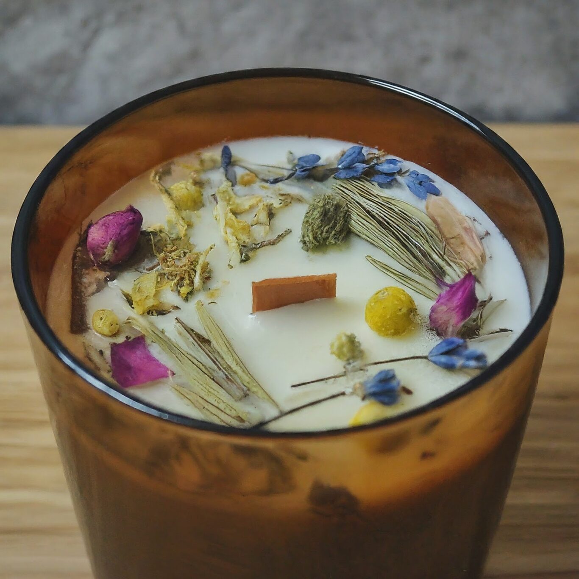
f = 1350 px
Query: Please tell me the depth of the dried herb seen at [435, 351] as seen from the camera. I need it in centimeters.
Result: 20.8 cm
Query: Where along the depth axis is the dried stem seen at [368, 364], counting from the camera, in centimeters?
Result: 20.7 cm
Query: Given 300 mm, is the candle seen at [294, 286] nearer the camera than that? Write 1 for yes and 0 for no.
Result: 1
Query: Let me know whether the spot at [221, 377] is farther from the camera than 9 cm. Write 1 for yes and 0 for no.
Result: 1
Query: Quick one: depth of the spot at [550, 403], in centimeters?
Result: 29.3 cm
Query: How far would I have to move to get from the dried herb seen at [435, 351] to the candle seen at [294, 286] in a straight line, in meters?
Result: 0.025 m
